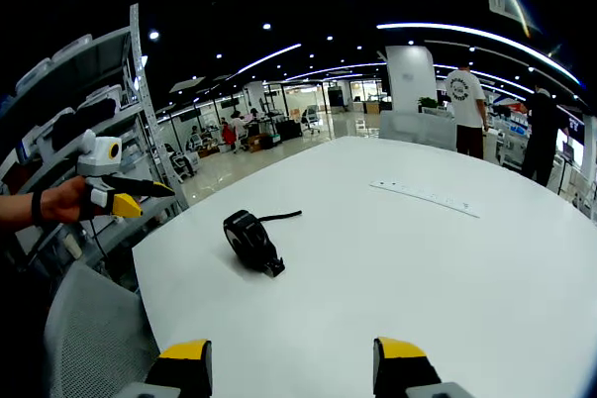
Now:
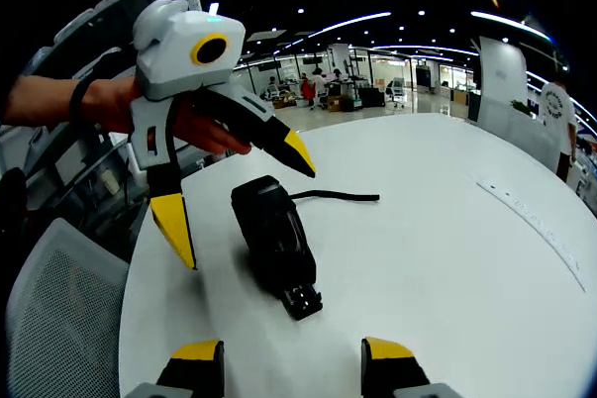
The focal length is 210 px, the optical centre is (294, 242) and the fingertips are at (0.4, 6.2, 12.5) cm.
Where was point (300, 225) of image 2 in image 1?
[264, 229]
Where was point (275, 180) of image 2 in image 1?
[246, 211]
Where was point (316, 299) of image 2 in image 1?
[281, 263]
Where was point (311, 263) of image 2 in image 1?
[274, 250]
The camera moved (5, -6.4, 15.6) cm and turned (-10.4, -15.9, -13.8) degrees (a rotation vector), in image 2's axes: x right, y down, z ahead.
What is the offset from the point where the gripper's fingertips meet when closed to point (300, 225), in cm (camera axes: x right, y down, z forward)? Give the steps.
Match in image 1: (264, 229)
Lens distortion: small
Corrected for the turn = (264, 229) rotated by (10.4, 15.9, 13.8) degrees = (331, 190)
Shift in y = 190 - 225 = -35 px
Pixels from centre = 190 - 242 = -52 px
Depth = (focal length × move down - pixels from centre × move ahead) / shift = (210 × (-6.4) - (-52) × 15.6) / (-35) = (-1344 - (-811.2)) / (-35) = -532.8 / (-35) = 15.2 cm
Right of the camera = (x - centre x) × depth / focal length = (300 - 294) × 15.2 / 210 = 0.4 cm
Down from the camera = (y - centre y) × depth / focal length = (225 - 242) × 15.2 / 210 = -1.2 cm
Offset = (right, down, depth) - fingertips = (0.4, -1.2, 15.2) - (0.4, 6.2, 12.5) = (0.0, -7.4, 2.7) cm
Between the fingers? no
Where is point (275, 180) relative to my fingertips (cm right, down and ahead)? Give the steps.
Match in image 1: (246, 211)
Lens distortion: small
Corrected for the turn = (246, 211) rotated by (10.4, 15.9, 13.8) degrees = (318, 168)
Shift in x = 318 - 275 = 43 px
Pixels from centre = 318 - 294 = 24 px
Depth = (focal length × move right - pixels from centre × move ahead) / shift = (210 × 5 - 24 × 15.6) / 43 = (1050 - 374.4) / 43 = 675.6 / 43 = 15.7 cm
Right of the camera ≈ -1.5 cm
Down from the camera ≈ -4.8 cm
Offset = (right, down, depth) - fingertips = (-1.5, -4.8, 15.7) - (0.4, 6.2, 12.5) = (-1.9, -11.0, 3.2) cm
Between the fingers? no
